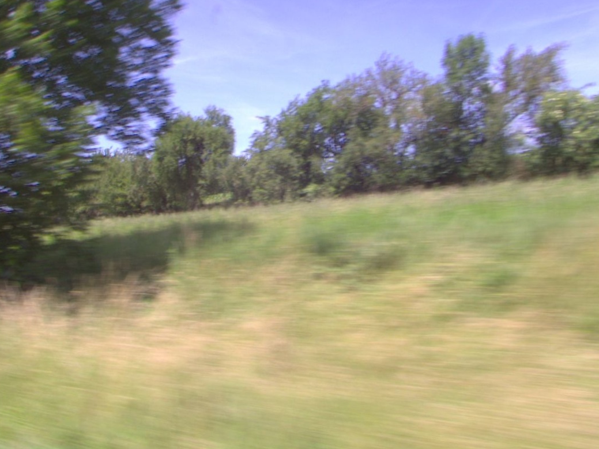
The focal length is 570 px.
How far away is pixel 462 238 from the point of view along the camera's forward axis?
29.8ft

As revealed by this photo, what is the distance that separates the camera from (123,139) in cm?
1334

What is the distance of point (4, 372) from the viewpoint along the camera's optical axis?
5.52 meters

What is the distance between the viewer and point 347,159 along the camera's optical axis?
32.5 metres

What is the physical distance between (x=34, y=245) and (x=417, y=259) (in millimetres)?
7306

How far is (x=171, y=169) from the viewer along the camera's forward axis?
40.8 m

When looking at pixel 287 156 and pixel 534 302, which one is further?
pixel 287 156

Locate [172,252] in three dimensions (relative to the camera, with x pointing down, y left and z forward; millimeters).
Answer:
(553, 2626, 11567)

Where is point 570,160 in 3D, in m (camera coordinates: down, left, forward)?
(-2.66, -11.85, 25.89)

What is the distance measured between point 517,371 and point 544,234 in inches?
134

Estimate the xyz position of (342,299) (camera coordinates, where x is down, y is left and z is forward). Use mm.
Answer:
(1081, -629, 8433)

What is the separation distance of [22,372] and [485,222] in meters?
7.09

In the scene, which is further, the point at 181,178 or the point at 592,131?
the point at 181,178

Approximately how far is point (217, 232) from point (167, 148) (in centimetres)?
2833

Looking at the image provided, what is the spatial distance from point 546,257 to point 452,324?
1616mm

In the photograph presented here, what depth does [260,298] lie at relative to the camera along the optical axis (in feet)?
30.1

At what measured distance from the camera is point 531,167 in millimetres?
26525

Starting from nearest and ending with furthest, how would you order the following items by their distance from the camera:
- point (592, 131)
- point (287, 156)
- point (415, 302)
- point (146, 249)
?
point (415, 302)
point (146, 249)
point (592, 131)
point (287, 156)

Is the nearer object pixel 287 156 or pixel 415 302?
pixel 415 302

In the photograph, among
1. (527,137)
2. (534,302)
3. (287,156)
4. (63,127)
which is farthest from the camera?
(287,156)

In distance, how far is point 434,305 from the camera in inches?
296

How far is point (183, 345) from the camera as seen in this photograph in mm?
5791

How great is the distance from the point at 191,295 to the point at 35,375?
472cm
